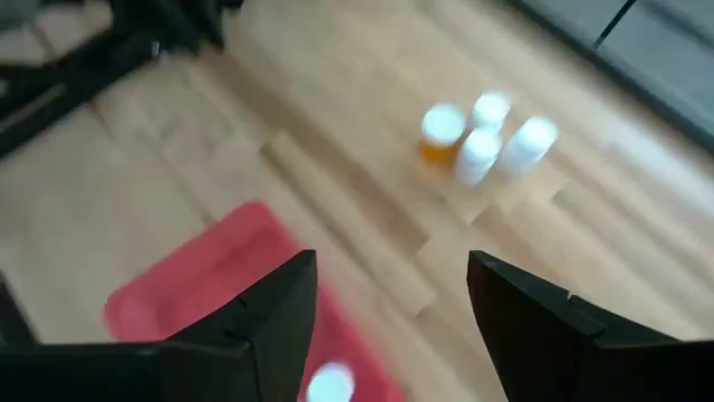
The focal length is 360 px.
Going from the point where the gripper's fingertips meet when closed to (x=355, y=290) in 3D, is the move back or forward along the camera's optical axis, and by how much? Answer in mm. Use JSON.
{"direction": "forward", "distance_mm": 299}

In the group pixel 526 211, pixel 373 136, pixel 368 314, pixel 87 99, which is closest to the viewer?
pixel 368 314

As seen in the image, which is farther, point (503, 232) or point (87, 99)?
point (87, 99)

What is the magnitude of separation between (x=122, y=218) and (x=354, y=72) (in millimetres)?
356

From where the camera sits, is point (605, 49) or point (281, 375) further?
point (605, 49)

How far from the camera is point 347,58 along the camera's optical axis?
0.508 meters

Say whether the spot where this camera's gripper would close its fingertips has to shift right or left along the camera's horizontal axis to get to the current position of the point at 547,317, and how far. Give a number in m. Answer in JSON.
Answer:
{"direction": "right", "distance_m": 0.024}

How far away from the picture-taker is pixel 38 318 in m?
0.409

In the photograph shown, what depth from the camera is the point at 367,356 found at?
38.6 centimetres

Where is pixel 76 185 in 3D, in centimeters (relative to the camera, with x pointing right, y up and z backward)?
(-37.2, 1.9, -46.2)

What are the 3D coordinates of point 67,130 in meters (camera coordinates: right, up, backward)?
(-0.406, 0.097, -0.489)

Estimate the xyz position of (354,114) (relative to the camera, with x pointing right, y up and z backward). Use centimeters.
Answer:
(-1.1, 11.4, -48.0)

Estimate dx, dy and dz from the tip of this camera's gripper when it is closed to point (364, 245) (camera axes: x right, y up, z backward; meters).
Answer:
(-0.009, -0.034, -0.315)

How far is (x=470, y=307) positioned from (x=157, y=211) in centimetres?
39.2

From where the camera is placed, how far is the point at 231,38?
527mm

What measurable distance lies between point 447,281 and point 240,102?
0.358 metres

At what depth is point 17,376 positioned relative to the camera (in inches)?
1.39

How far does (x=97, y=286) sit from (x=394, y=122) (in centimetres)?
41.2

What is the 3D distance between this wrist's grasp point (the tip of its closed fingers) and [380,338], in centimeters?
31.2

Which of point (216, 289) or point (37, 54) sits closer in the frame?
point (216, 289)

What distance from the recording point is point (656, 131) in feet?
1.490

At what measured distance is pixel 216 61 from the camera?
1.689 feet

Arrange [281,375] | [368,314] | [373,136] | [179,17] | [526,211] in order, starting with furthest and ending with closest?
[373,136], [526,211], [368,314], [179,17], [281,375]

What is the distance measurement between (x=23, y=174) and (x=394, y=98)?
50.3 cm

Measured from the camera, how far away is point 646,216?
1.383 feet

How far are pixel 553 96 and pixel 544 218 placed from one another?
6.74 inches

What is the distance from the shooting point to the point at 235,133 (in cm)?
47.7
